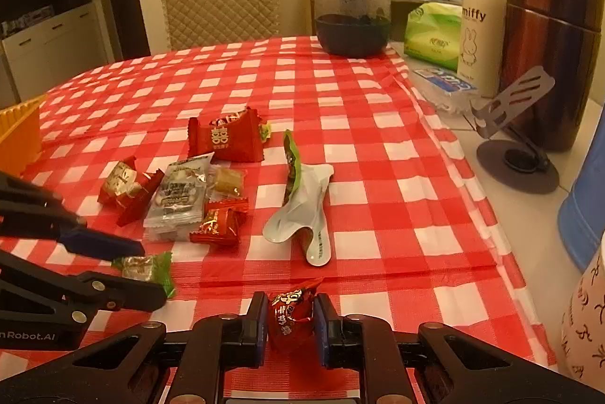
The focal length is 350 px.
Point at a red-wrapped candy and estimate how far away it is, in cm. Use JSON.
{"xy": [290, 315], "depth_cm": 13.1}
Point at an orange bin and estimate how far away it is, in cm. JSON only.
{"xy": [4, 140], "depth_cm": 28.8}
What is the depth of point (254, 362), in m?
0.09
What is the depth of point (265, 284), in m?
0.21
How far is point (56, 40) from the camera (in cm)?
209.6
